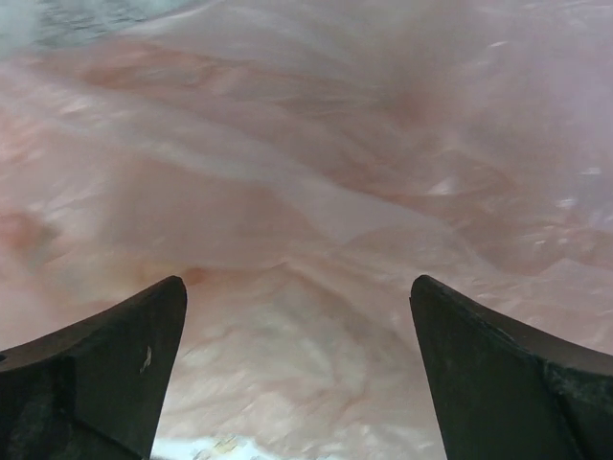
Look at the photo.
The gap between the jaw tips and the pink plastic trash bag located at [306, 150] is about 7.3cm.
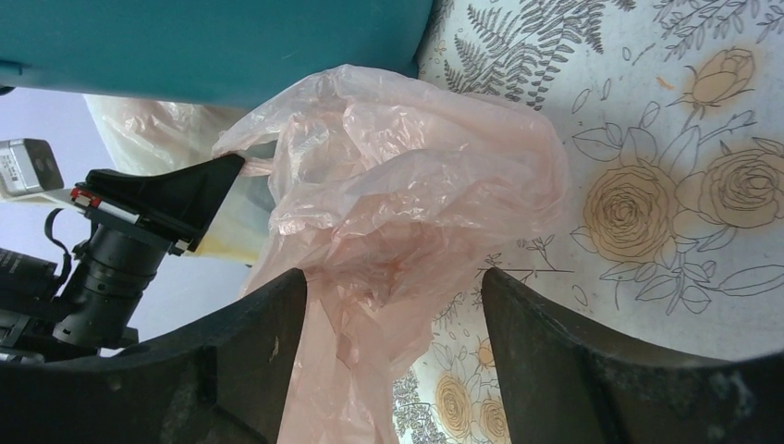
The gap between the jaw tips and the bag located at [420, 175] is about 3.8cm.
